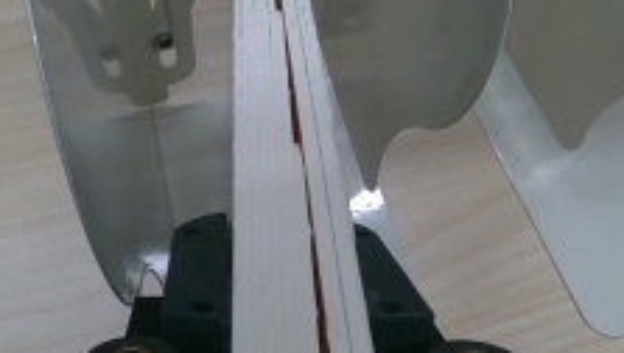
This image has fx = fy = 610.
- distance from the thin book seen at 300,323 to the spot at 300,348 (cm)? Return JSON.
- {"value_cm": 0.4}
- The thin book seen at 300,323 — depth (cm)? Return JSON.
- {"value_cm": 7.6}
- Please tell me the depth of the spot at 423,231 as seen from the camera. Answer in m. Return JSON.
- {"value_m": 0.248}
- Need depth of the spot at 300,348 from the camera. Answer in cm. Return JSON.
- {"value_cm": 7.4}
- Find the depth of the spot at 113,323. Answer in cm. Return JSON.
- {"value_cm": 21.5}
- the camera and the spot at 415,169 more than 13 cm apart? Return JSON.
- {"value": true}
